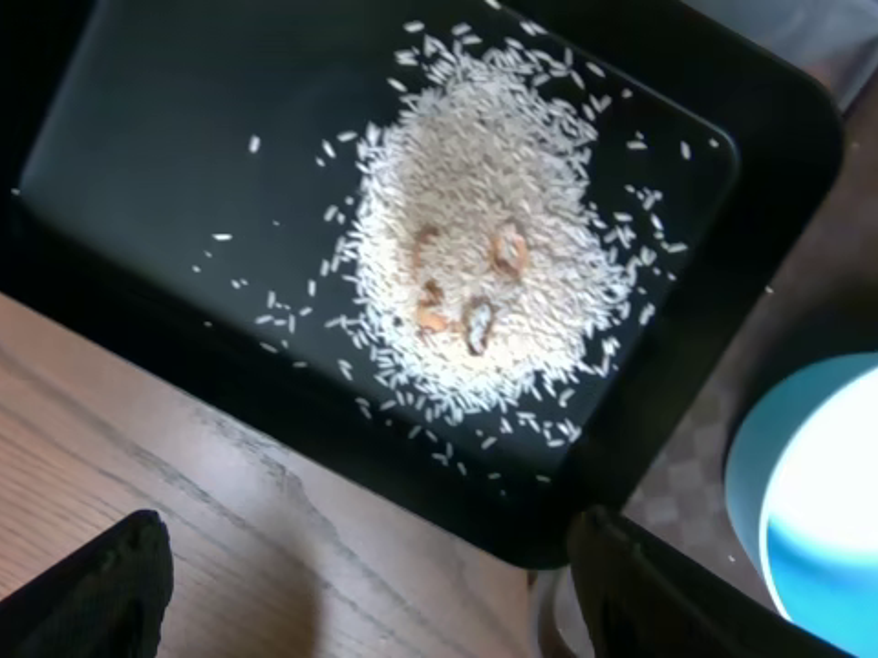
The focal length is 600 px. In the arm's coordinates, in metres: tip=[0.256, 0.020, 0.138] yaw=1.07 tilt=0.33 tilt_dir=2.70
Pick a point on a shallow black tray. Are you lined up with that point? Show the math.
Shallow black tray: pixel (88, 172)
Where the gripper would land: (372, 368)
Gap right in the image ≈ -0.115 m
Gap up in the image ≈ 0.079 m
Image right, in the arm's axes = (cos(yaw), sin(yaw)) = (cos(1.07), sin(1.07)) = (0.480, 0.877)
Image up, in the arm's axes = (-sin(yaw), cos(yaw)) = (-0.877, 0.480)
Move = gap right × image right + gap up × image up = -0.115 × (0.480, 0.877) + 0.079 × (-0.877, 0.480) = (-0.124, -0.063) m
Target = tip + move = (0.256, 0.020) + (-0.124, -0.063) = (0.132, -0.043) m
Distance to move = √((-0.124)² + (-0.063)²) = 0.139 m
Lined up (within 0.02 m)? 0.139 ≥ 0.02, so no
